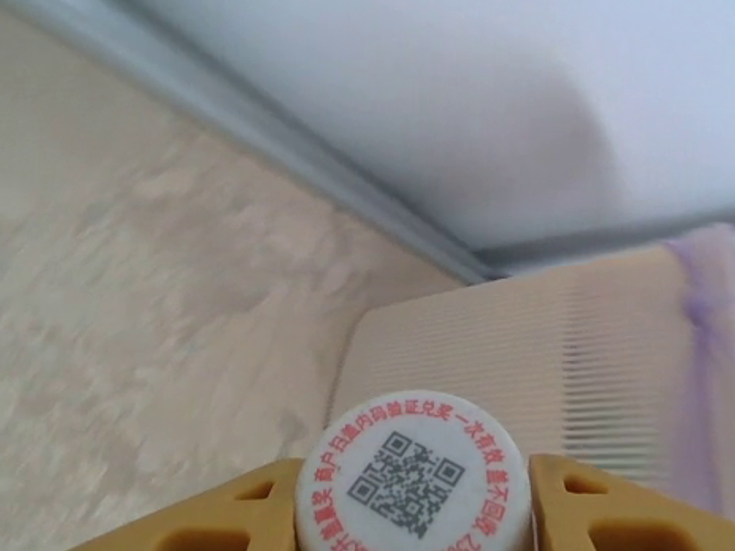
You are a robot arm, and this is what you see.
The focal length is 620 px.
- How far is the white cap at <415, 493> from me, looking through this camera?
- Estimated at 3.0 inches.
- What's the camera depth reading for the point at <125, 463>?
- About 13.8 inches.
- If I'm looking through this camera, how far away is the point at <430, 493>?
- I'd estimate 2.9 inches.
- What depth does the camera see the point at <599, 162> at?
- Looks like 25.1 inches.
